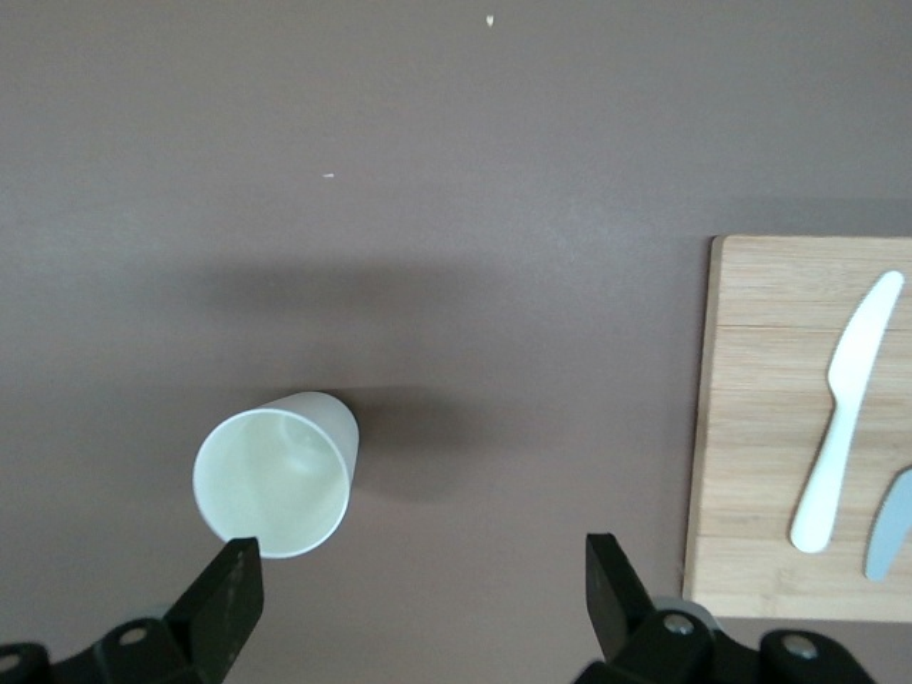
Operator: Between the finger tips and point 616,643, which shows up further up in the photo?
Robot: In the photo, the finger tips appear further up.
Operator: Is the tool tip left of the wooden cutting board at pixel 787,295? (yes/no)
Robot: yes
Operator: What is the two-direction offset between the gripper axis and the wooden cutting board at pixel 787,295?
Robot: Move the gripper 19.9 cm right and 7.0 cm up.
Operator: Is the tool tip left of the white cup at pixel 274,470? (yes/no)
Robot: no
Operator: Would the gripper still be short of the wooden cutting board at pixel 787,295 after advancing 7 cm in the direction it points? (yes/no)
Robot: yes
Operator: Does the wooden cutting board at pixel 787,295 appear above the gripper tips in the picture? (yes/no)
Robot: Yes.
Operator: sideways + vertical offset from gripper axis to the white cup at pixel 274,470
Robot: In the gripper frame, pointing the fingers straight at the white cup at pixel 274,470 calls for a shift of 9.6 cm left and 3.3 cm down.
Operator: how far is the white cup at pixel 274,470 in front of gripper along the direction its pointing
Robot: 15.7 cm in the pointing direction.
